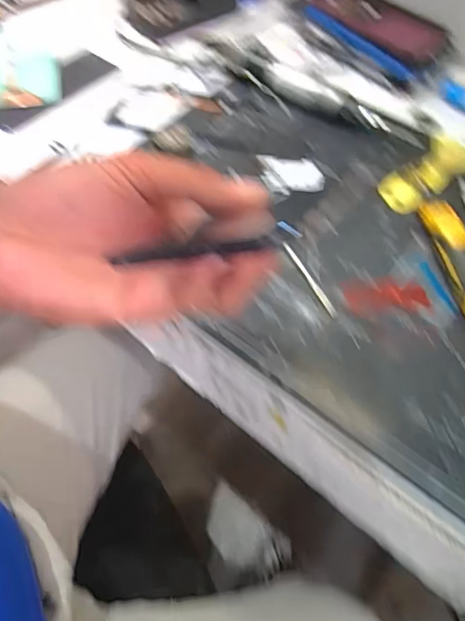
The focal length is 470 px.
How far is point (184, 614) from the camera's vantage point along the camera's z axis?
48.5 centimetres

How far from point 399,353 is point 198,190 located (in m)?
0.228

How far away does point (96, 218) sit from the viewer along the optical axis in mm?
205

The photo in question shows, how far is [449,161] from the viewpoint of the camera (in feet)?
1.578

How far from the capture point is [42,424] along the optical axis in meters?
0.529

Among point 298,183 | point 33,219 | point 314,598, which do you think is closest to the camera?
point 33,219

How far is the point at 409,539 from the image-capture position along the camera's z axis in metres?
0.366

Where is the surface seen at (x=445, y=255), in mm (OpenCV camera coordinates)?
(177, -47, 389)

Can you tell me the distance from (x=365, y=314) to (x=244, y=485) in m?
0.817

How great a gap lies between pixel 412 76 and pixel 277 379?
41.6 centimetres

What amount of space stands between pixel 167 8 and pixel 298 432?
21.53 inches

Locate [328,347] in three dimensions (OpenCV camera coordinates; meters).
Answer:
(0.073, 0.028, 0.364)

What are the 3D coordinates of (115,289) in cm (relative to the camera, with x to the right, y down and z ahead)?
(-5.4, -1.0, 21.8)

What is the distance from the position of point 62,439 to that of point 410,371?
38.0cm

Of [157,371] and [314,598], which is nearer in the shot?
[314,598]

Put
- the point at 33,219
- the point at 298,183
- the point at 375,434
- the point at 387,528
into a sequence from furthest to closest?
1. the point at 298,183
2. the point at 387,528
3. the point at 375,434
4. the point at 33,219

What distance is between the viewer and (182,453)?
3.699 ft

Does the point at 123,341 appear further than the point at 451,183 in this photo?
Yes

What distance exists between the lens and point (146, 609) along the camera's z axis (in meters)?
0.488

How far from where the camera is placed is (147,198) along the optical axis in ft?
0.684

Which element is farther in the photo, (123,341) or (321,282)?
(123,341)

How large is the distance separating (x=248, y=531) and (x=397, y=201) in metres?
0.833

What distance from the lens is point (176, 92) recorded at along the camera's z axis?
20.41 inches
